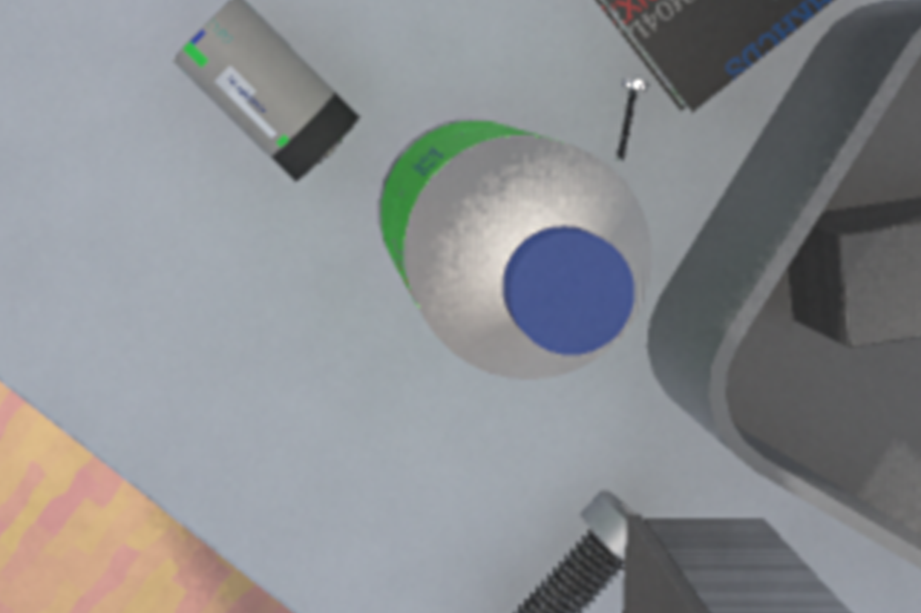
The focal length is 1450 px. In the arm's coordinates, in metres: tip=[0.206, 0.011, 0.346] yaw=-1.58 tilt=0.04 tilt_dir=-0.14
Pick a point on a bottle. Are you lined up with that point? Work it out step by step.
Bottle: at (499, 243)
Spot straight below the gripper: (282, 204)
Gap right in the image ≈ 0.055 m
Gap up in the image ≈ 0.007 m, after correcting for the viewing angle (in raw pixels, the point is below the landing spot)
Image right, in the arm's axes = (cos(yaw), sin(yaw)) = (cos(-1.58), sin(-1.58)) = (-0.009, -1.000)
Image up, in the arm's axes = (-sin(yaw), cos(yaw)) = (1.000, -0.009)
Move = gap right × image right + gap up × image up = 0.055 × (-0.009, -1.000) + 0.007 × (1.000, -0.009) = (0.007, -0.055) m
Goal = tip + move = (0.206, 0.011) + (0.007, -0.055) = (0.213, -0.044) m
Length of the move = √(0.007² + (-0.055)²) = 0.055 m
Lined up (within 0.02 m)? 0.055 ≥ 0.02, so no
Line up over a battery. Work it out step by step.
Battery: at (266, 87)
Spot straight below the gripper: (282, 204)
Gap right in the image ≈ -0.006 m
Gap up in the image ≈ 0.043 m
Image right, in the arm's axes = (cos(yaw), sin(yaw)) = (cos(-1.58), sin(-1.58)) = (-0.009, -1.000)
Image up, in the arm's axes = (-sin(yaw), cos(yaw)) = (1.000, -0.009)
Move = gap right × image right + gap up × image up = -0.006 × (-0.009, -1.000) + 0.043 × (1.000, -0.009) = (0.043, 0.006) m
Goal = tip + move = (0.206, 0.011) + (0.043, 0.006) = (0.249, 0.017) m
Length of the move = √(0.043² + 0.006²) = 0.043 m
Lined up to begin with (within 0.02 m)? 0.043 ≥ 0.02, so no
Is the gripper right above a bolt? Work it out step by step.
Bolt: at (628, 113)
Spot straight below the gripper: (282, 204)
Gap right in the image ≈ 0.126 m
Gap up in the image ≈ 0.034 m
Image right, in the arm's axes = (cos(yaw), sin(yaw)) = (cos(-1.58), sin(-1.58)) = (-0.009, -1.000)
Image up, in the arm's axes = (-sin(yaw), cos(yaw)) = (1.000, -0.009)
Move = gap right × image right + gap up × image up = 0.126 × (-0.009, -1.000) + 0.034 × (1.000, -0.009) = (0.033, -0.126) m
Goal = tip + move = (0.206, 0.011) + (0.033, -0.126) = (0.239, -0.115) m
Length of the move = √(0.033² + (-0.126)²) = 0.130 m
Lined up (within 0.02 m)? 0.130 ≥ 0.02, so no
